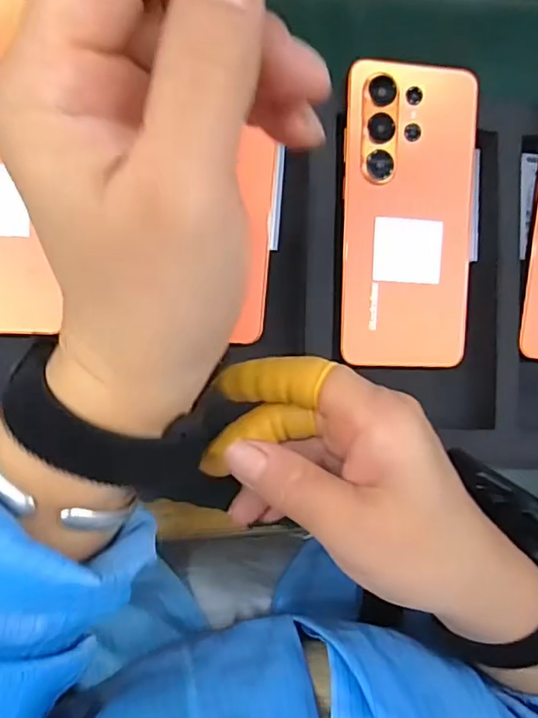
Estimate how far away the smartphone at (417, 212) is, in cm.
34.1
